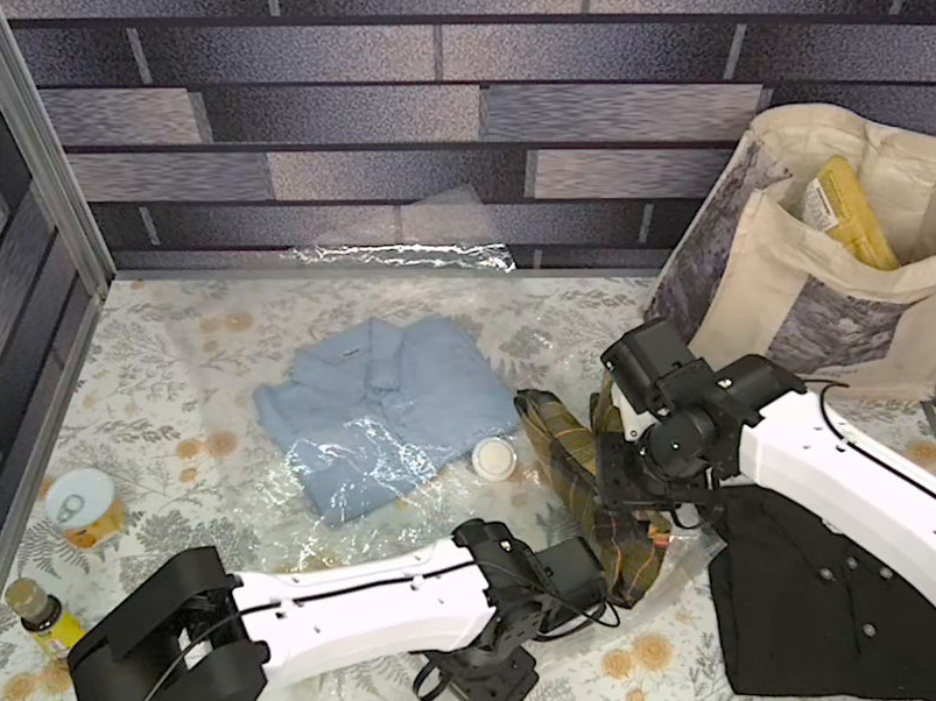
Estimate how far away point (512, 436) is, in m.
1.03
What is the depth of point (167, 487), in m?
1.01
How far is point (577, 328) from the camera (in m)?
1.18
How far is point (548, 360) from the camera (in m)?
1.14
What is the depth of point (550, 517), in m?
0.99
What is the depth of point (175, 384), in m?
1.11
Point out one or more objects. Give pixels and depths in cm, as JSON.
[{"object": "white round tape roll", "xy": [78, 500], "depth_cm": 93.4}]
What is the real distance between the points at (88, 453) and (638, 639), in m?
0.69
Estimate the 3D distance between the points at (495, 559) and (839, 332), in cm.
54.2
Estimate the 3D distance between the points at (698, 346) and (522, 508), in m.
0.29
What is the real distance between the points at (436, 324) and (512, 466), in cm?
24.4
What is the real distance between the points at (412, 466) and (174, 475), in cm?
29.2
